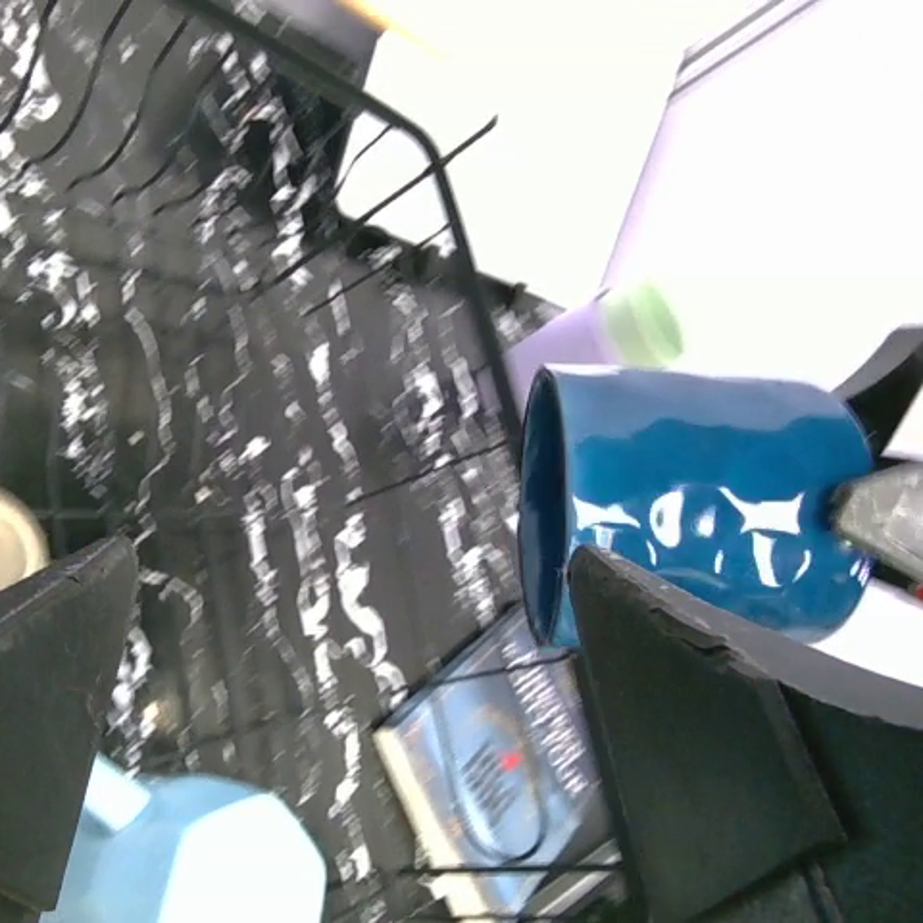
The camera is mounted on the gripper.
if the hand moves 70 centimetres straight ahead, does it still fall short of the dish rack near [322, 291]
(yes/no)
No
